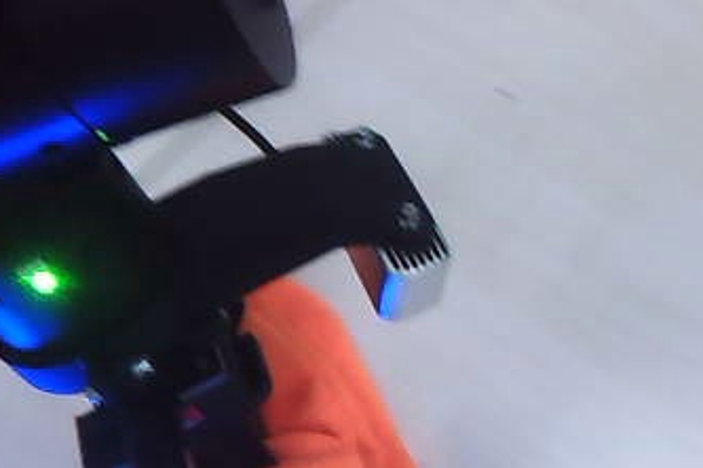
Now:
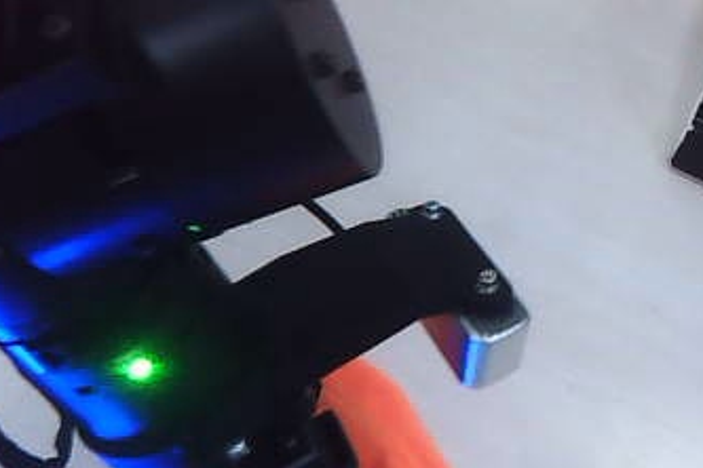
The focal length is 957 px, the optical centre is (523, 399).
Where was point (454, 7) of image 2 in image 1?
out of view
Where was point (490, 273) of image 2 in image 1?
moved
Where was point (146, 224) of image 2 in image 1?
moved
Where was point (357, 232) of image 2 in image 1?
moved
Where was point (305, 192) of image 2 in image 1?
moved
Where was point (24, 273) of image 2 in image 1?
moved
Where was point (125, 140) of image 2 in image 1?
moved
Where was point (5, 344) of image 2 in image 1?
moved
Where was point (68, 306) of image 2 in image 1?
moved
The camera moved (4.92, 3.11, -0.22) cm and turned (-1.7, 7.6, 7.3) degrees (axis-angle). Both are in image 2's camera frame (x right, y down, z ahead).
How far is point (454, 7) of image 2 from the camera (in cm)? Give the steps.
In image 1: out of view, so can't triangulate
Depth by eye ≈ 50.1 cm
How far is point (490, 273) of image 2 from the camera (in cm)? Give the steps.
In image 1: it moved, so can't triangulate
Depth by eye ≈ 29.0 cm
